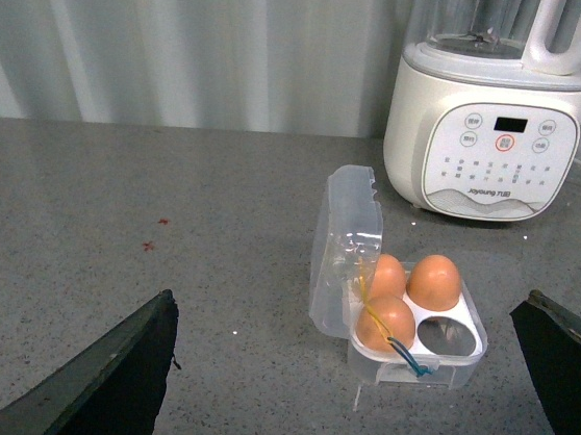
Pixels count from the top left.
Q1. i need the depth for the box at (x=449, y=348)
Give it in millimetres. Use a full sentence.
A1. The depth of the box is 301 mm.

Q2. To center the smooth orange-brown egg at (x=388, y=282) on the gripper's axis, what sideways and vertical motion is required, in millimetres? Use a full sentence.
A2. To line the gripper up with the smooth orange-brown egg at (x=388, y=282) in its own frame, it should move 53 mm right and 133 mm down.

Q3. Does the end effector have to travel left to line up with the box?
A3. no

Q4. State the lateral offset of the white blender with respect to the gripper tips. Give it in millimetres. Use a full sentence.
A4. The sideways correction needed to align the end effector with the white blender is 169 mm right.

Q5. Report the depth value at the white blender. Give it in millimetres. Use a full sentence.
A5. Relative to the camera, the white blender sits at a depth of 407 mm.

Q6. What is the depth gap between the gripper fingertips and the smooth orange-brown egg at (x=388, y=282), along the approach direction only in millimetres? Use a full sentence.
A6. Along the tool axis, the smooth orange-brown egg at (x=388, y=282) sits beyond the tool tip by 175 mm.

